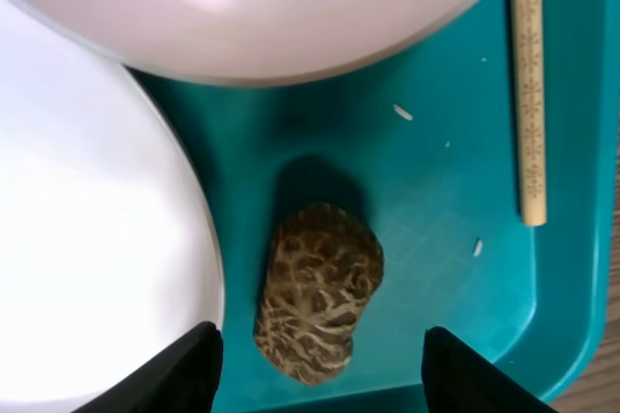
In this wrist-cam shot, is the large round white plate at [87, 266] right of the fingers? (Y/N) N.
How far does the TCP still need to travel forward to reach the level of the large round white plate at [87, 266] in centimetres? 3.3
